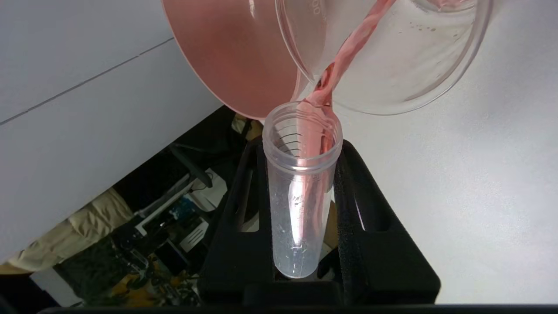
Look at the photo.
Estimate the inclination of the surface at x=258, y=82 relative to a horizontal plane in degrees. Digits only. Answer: 69
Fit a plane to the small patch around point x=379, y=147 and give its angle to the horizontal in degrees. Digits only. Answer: 0
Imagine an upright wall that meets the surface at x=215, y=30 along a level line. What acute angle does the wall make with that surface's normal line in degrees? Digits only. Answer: 67
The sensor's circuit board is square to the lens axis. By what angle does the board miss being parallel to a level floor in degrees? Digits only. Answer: 62
